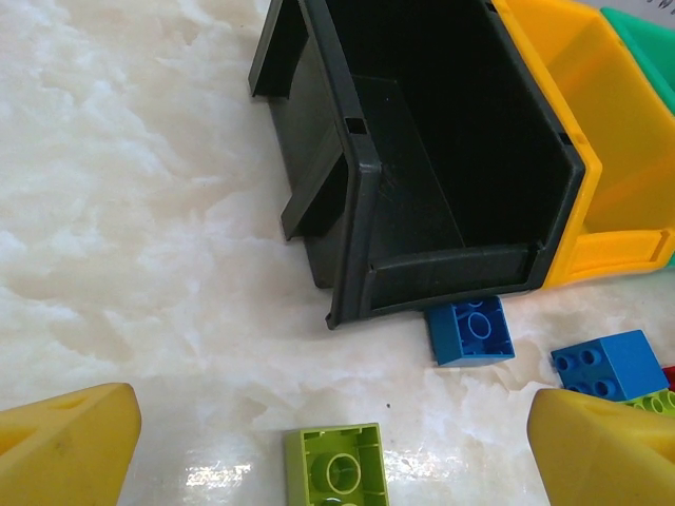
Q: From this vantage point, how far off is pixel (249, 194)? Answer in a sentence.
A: The distance from the camera to pixel (249, 194) is 20.7 cm.
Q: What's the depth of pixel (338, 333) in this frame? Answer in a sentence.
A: The scene depth at pixel (338, 333) is 19.4 cm.
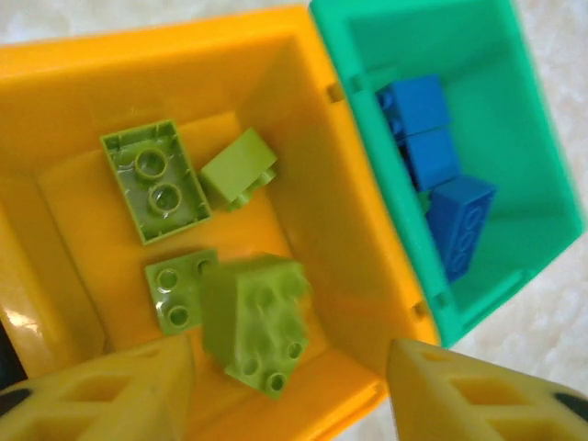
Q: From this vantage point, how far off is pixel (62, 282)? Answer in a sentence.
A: The distance from the camera to pixel (62, 282) is 11.9 cm.
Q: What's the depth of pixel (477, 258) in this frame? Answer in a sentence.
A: The scene depth at pixel (477, 258) is 24.0 cm.
